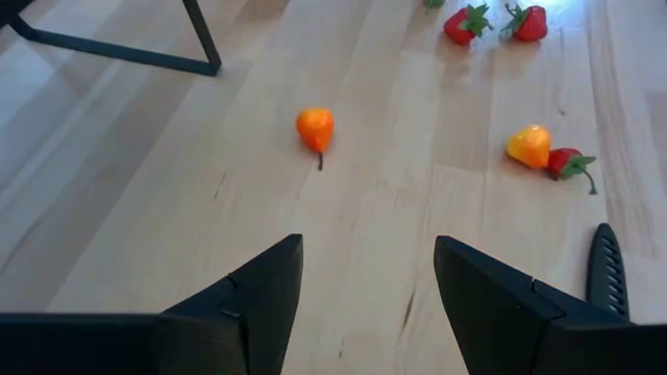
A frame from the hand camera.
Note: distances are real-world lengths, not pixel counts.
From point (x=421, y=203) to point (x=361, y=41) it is 20 centimeters.
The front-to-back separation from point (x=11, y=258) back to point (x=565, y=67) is 9 centimeters.
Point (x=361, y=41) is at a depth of 36 centimeters.
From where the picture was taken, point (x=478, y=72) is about 33 centimeters away.
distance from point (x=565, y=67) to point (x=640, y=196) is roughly 15 centimeters
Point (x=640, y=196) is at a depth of 27 centimeters.
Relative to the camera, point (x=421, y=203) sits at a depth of 26 centimeters.
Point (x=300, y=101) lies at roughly 32 centimeters from the camera.
